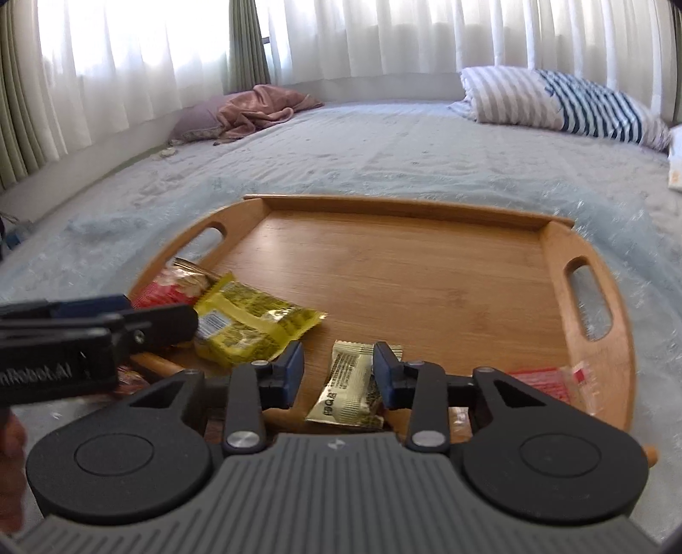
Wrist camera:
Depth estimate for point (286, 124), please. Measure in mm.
991

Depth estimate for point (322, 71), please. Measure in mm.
1402

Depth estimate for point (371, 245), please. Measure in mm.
281

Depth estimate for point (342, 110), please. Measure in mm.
1183

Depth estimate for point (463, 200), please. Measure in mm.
345

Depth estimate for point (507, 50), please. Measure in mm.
1018

